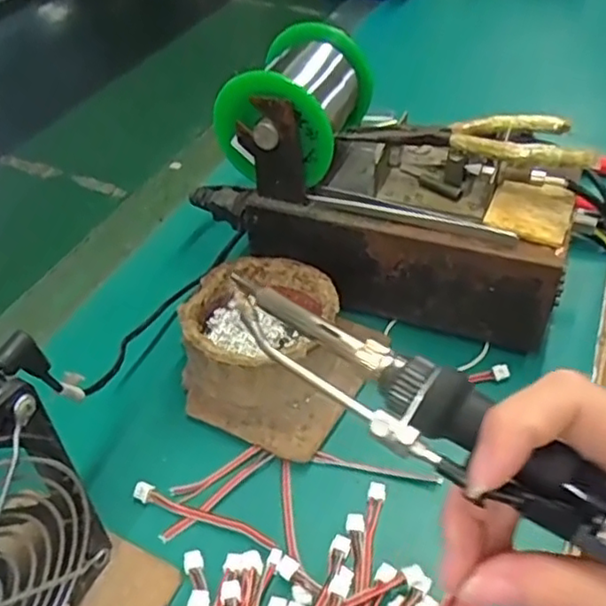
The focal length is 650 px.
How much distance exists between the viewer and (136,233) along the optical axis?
1.534 ft

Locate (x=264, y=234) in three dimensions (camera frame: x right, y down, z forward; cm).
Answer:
(-2.3, -4.1, 38.8)

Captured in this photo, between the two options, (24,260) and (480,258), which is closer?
(480,258)

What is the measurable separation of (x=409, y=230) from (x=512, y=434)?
189 millimetres

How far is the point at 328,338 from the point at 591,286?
438mm

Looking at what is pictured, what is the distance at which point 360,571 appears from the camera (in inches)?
11.13

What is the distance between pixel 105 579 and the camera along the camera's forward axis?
284 millimetres

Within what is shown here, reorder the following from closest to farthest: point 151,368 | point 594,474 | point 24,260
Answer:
point 594,474, point 151,368, point 24,260

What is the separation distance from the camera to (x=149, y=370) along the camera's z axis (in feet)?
1.217

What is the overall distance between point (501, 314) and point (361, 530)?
5.60 inches

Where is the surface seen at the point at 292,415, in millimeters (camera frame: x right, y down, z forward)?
(-5, 59, 336)

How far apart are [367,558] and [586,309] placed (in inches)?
15.84

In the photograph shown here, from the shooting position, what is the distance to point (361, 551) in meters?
0.288

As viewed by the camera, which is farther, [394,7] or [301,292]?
[394,7]

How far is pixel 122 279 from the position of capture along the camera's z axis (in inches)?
17.68

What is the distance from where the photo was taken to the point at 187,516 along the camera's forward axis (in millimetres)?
304

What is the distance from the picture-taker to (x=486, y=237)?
1.108ft

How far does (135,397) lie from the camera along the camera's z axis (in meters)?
0.361

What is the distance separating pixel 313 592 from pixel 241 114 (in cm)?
23.8

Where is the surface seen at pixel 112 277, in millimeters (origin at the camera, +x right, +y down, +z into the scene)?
(-132, -17, 448)

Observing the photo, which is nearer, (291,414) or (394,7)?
(291,414)

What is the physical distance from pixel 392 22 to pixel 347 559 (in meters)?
0.755

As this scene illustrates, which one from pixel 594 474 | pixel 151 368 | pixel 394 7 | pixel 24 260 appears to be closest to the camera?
pixel 594 474
